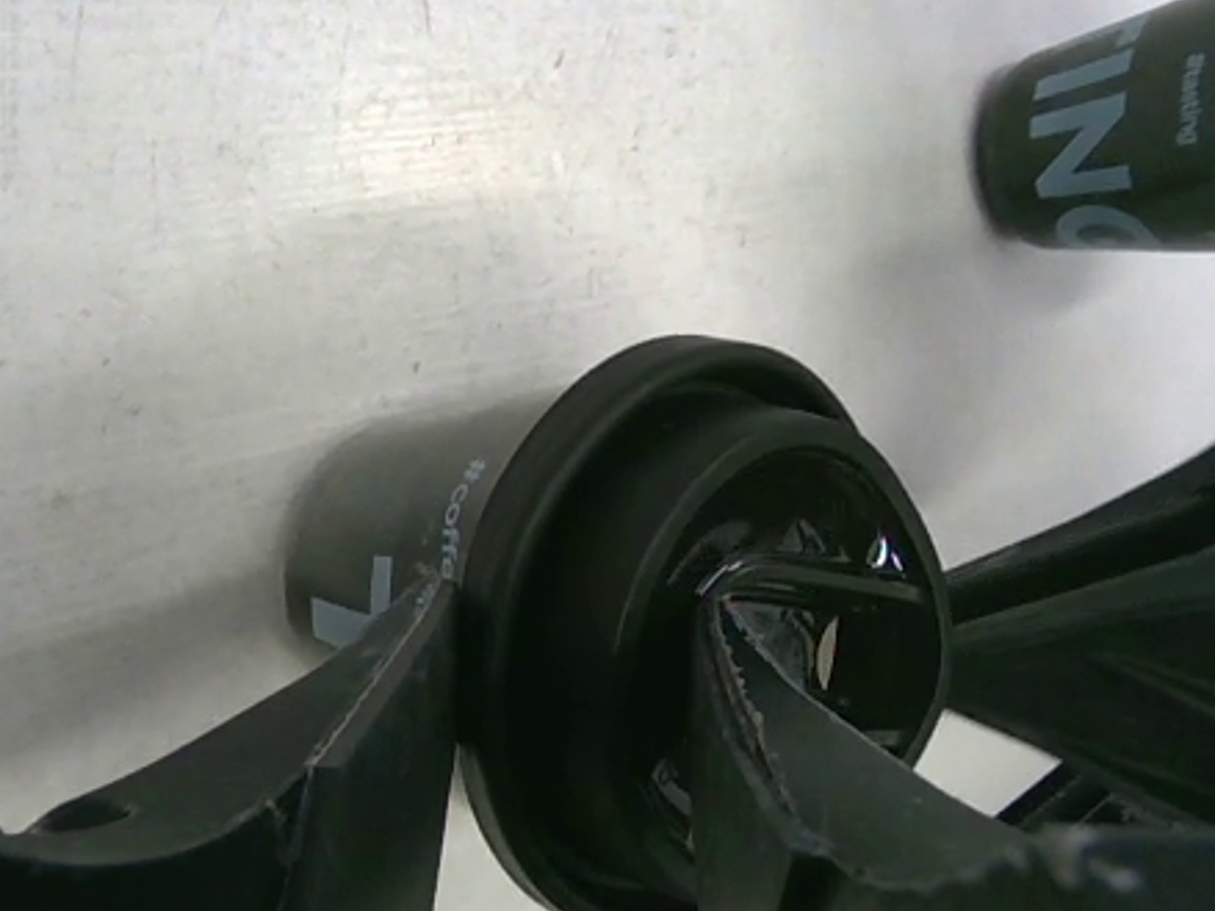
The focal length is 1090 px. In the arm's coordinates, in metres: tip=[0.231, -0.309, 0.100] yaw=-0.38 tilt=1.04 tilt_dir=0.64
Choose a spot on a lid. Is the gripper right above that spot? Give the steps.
Lid: pixel (613, 438)
Where the gripper would land: (395, 580)
Gap right in the picture: about 0.003 m
Gap up in the picture: about 0.024 m
Picture right, in the arm's axes = (cos(yaw), sin(yaw)) = (cos(-0.38), sin(-0.38)) = (0.929, -0.371)
Picture up, in the arm's axes = (-sin(yaw), cos(yaw)) = (0.371, 0.929)
Move = gap right * picture right + gap up * picture up = 0.003 * (0.929, -0.371) + 0.024 * (0.371, 0.929) = (0.012, 0.021) m
New position = tip + move = (0.231, -0.309) + (0.012, 0.021) = (0.243, -0.288) m
Length of the move = sqrt(0.012^2 + 0.021^2) = 0.024 m
Lined up (within 0.02 m)? 0.024 >= 0.02, so no
